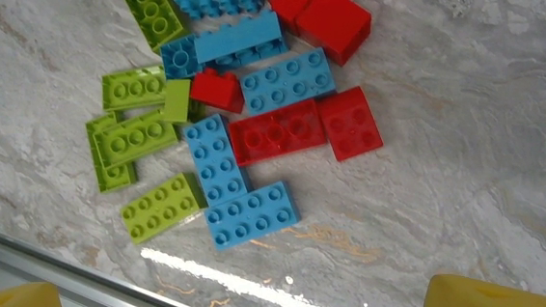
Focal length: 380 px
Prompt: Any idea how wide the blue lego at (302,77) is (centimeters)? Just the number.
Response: 3

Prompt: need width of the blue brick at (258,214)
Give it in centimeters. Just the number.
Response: 3

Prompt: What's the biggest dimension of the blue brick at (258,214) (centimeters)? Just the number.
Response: 6

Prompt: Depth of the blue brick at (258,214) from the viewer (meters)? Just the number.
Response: 0.27

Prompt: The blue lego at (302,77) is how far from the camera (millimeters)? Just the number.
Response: 263

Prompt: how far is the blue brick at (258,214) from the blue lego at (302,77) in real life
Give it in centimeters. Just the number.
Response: 10

